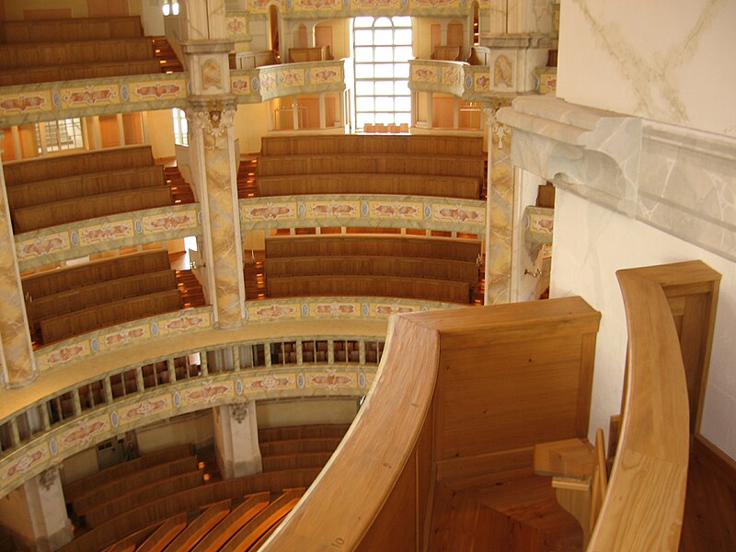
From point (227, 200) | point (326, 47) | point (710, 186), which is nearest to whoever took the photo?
point (710, 186)

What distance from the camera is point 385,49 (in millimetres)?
26094

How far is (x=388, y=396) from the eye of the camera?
358cm

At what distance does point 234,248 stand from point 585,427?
54.8 feet

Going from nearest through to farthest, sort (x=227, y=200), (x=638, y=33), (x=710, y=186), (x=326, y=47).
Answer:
(x=710, y=186) < (x=638, y=33) < (x=227, y=200) < (x=326, y=47)

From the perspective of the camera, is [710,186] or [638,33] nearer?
[710,186]

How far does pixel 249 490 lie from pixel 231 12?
42.6 feet

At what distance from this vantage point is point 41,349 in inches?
744

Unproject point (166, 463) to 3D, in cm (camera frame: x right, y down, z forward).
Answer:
(-529, 490, 2170)

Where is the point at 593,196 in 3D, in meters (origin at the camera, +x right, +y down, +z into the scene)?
(1.13, -0.40, 4.13)

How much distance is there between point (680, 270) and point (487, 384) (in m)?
1.31

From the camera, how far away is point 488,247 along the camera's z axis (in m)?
19.6

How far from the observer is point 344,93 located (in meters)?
25.8

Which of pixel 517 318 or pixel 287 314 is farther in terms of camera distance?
pixel 287 314

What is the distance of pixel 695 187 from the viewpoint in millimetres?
3326

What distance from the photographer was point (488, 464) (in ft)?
15.3

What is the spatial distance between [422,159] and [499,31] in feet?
14.1

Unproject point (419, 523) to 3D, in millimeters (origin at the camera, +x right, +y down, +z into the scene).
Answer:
(243, 1156, 3879)

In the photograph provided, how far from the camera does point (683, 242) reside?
3801 millimetres

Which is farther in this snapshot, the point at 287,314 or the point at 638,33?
the point at 287,314

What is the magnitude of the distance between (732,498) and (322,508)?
191cm

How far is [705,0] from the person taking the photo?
3.32m

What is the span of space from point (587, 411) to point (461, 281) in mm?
16897
